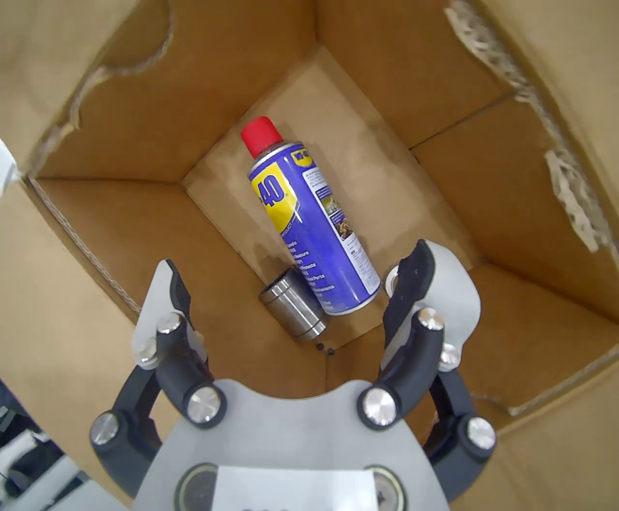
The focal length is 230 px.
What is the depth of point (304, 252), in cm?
20.9
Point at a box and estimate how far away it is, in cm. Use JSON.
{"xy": [127, 105], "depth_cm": 14.2}
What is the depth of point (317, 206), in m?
0.20
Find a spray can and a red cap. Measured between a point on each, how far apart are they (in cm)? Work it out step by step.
Spray can: at (293, 190), depth ≈ 19.5 cm
Red cap: at (258, 133), depth ≈ 20.2 cm
Offset in the image plane ≈ 6.1 cm
Depth offset = 20.2 - 19.5 = 0.7 cm
Straight-line distance = √(offset in the image plane² + depth offset²) = √(6.1² + 0.7²) = 6.1 cm
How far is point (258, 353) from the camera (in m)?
0.20
